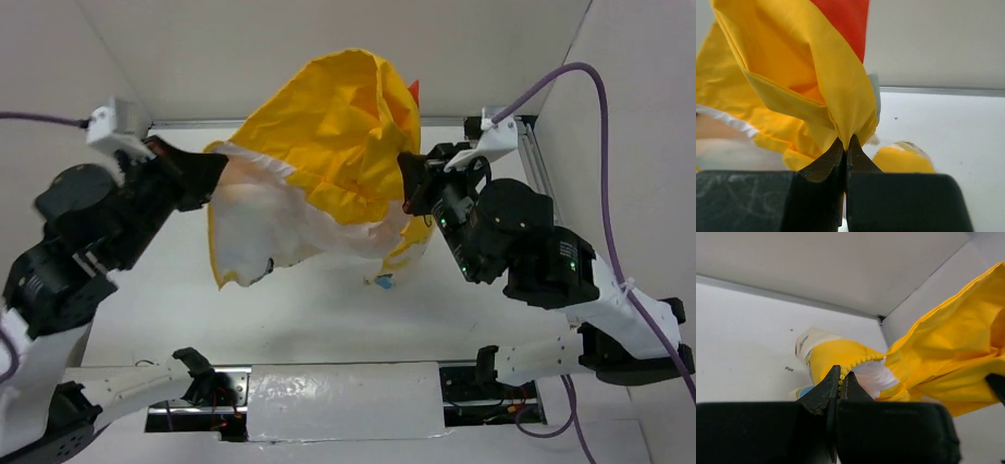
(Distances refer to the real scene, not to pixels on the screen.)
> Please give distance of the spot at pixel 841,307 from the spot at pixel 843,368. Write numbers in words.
eighty-seven centimetres
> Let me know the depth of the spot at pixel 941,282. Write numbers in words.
eighty-nine centimetres
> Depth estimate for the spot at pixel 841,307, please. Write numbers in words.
ninety-eight centimetres
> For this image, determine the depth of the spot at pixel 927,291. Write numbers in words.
ninety-five centimetres
